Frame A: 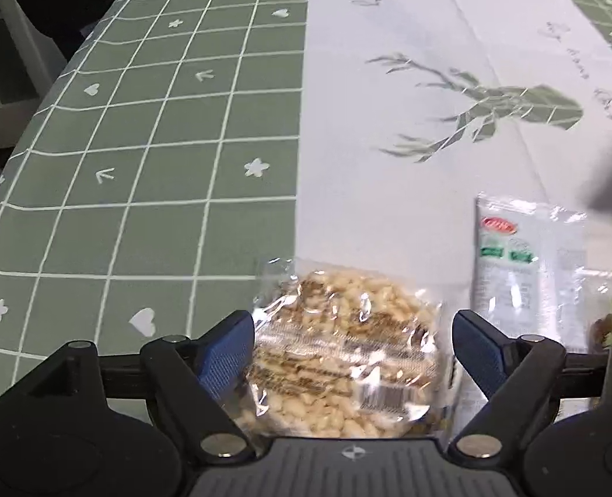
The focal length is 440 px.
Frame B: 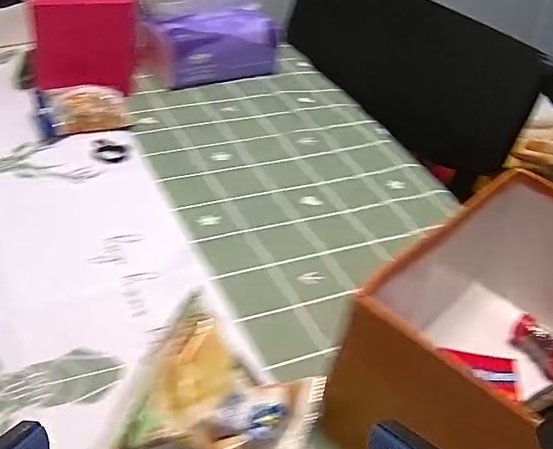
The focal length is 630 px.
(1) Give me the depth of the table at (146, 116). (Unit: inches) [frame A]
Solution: 10.8
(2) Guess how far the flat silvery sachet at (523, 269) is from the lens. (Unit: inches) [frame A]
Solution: 7.2
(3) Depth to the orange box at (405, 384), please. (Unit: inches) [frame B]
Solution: 11.9
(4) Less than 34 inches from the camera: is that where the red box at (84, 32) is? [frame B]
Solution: Yes.
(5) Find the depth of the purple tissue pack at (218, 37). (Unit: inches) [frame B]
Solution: 27.9
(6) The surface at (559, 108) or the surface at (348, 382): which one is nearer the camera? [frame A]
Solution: surface at (348, 382)
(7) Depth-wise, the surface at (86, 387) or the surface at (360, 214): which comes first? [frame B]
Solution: surface at (86, 387)
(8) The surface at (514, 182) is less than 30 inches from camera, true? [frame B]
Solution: Yes.
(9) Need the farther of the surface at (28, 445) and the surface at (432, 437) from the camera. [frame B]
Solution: surface at (432, 437)
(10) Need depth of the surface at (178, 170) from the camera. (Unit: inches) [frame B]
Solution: 23.0
